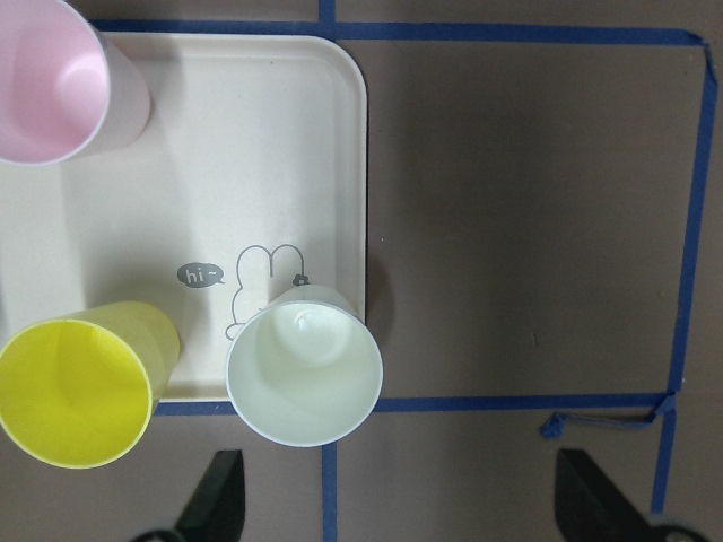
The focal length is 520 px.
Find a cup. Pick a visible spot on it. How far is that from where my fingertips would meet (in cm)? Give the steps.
Where the fingertips would meet: pixel (404, 460), depth ≈ 16.0 cm
Cup: pixel (305, 358), depth ≈ 30.5 cm
Forward = object depth - fingertip depth = 30.5 - 16.0 = 14.5 cm
Right of the fingertips ≈ -4.7 cm
Down from the fingertips ≈ -0.7 cm
Total distance = sqrt(forward^2 + right^2 + down^2) = sqrt(14.5^2 + (-4.7)^2 + (-0.7)^2) = 15.3 cm
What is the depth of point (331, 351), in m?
0.30
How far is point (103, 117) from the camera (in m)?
0.23
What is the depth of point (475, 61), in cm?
28.2
